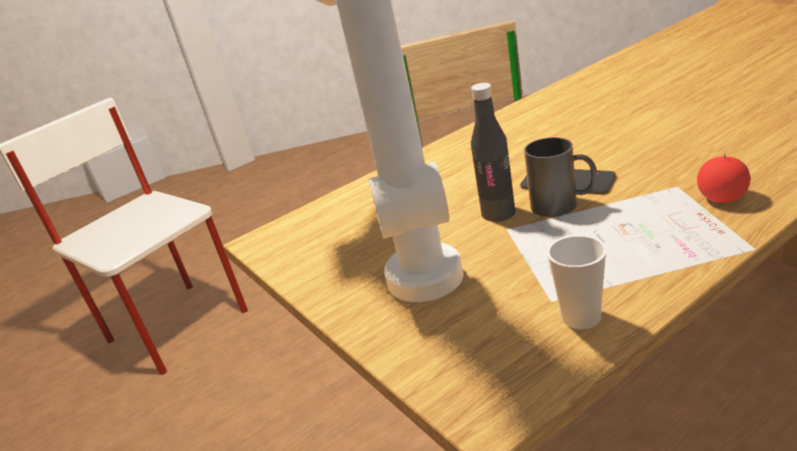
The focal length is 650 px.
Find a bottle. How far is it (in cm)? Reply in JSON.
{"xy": [491, 159], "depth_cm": 105.4}
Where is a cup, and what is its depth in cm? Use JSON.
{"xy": [579, 280], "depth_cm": 79.4}
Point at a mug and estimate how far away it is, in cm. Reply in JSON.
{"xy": [554, 176], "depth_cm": 105.2}
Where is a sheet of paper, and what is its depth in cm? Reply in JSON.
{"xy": [634, 237], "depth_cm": 99.4}
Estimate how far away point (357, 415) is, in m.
1.954
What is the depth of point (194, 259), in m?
2.992
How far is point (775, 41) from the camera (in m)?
1.577
